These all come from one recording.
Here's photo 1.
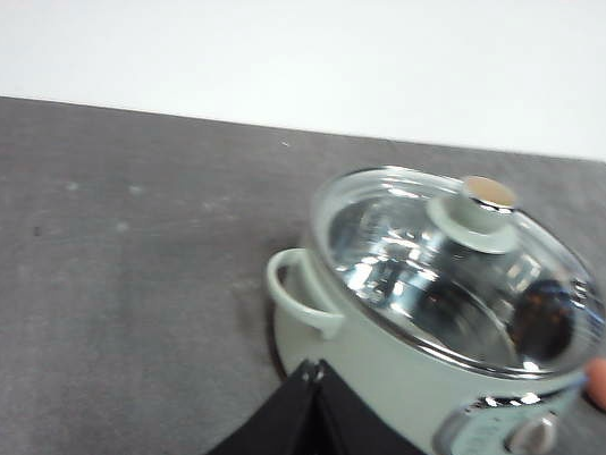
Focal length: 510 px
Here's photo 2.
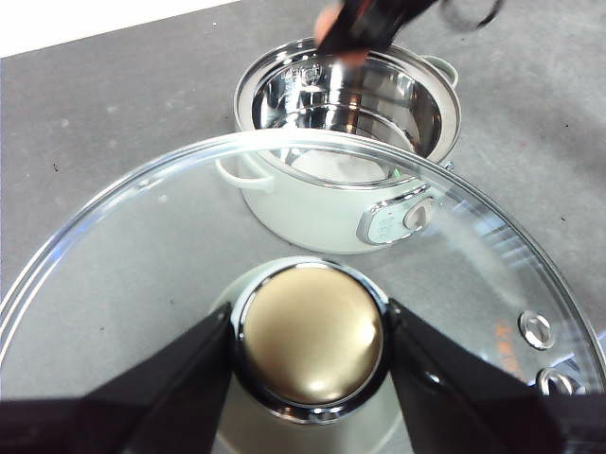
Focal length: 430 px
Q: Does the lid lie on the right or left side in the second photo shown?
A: left
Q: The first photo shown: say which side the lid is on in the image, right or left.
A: right
